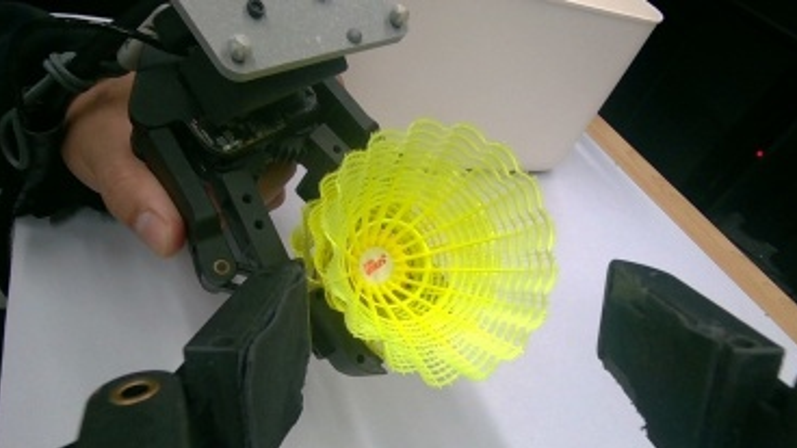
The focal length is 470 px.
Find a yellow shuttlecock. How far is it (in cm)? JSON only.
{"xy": [423, 234], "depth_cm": 16.7}
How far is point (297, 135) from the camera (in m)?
0.186
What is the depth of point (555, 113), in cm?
37.2
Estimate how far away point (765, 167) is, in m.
1.317
